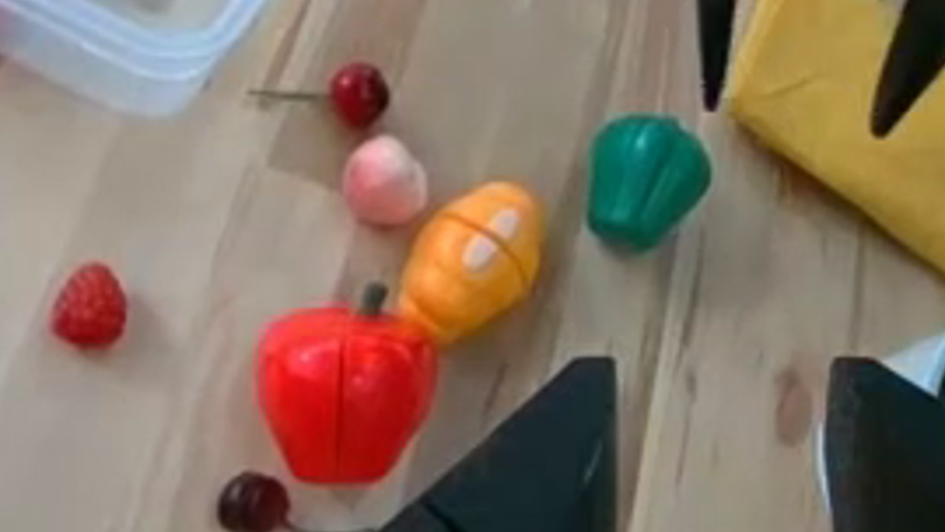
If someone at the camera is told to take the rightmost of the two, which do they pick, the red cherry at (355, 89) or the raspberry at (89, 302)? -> The red cherry
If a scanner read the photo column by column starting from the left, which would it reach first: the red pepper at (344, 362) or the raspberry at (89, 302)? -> The raspberry
